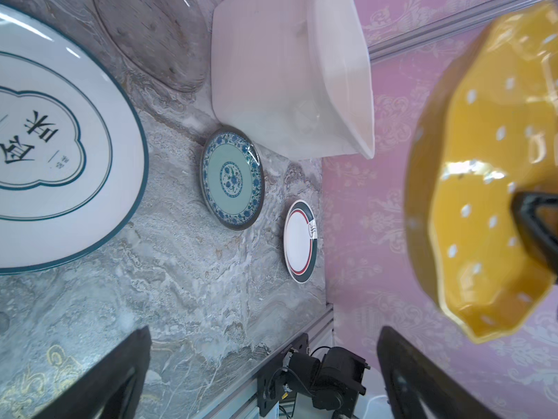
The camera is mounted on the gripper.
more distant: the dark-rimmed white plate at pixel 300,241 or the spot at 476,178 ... The dark-rimmed white plate at pixel 300,241
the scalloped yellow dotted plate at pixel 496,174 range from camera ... 17.0 cm
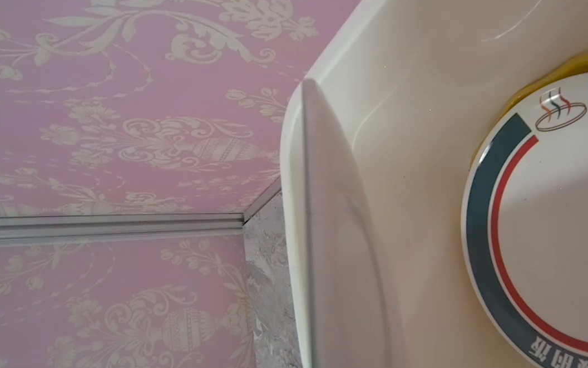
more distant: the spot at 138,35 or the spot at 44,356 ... The spot at 44,356
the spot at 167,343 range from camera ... 83.0 cm
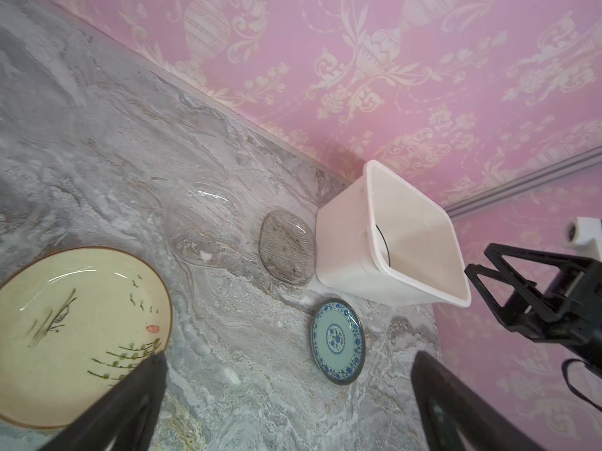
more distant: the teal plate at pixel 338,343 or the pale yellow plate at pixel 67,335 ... The teal plate
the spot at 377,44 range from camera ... 47.3 cm
